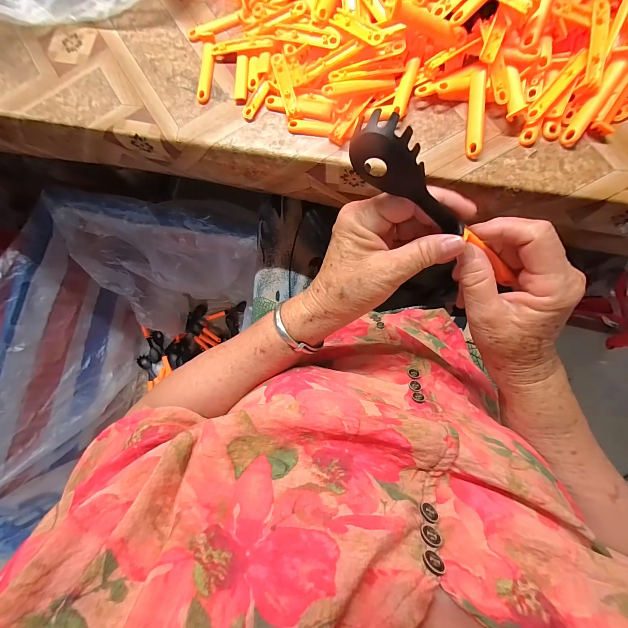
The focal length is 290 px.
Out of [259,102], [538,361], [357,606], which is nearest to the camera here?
[357,606]

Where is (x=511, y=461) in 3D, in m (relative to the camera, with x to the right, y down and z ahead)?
(0.141, 0.106, 0.205)

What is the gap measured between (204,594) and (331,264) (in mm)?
190

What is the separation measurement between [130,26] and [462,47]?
390 mm

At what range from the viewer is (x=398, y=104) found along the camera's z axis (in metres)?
0.288

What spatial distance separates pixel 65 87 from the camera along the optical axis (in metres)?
0.355

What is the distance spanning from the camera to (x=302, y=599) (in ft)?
0.396

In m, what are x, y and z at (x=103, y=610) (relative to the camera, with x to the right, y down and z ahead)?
(-0.090, 0.127, 0.123)

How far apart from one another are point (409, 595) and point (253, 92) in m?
0.432

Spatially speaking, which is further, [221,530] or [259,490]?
[259,490]

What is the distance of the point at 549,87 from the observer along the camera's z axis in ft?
0.887

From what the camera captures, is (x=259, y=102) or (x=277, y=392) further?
(x=259, y=102)

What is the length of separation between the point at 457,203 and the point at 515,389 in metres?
0.154

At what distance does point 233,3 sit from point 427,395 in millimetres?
484

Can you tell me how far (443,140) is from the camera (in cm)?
28.9

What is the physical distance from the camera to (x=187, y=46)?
341 mm

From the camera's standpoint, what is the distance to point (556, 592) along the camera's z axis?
154mm

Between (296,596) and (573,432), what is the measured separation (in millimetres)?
239

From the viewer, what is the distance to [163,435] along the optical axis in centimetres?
20.5

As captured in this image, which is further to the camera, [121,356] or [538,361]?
[121,356]

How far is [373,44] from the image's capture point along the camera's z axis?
27.2 centimetres

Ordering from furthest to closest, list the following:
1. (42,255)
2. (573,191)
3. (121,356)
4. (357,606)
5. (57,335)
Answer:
1. (121,356)
2. (57,335)
3. (42,255)
4. (573,191)
5. (357,606)

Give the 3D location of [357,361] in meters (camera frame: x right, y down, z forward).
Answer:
(0.044, 0.048, 0.291)
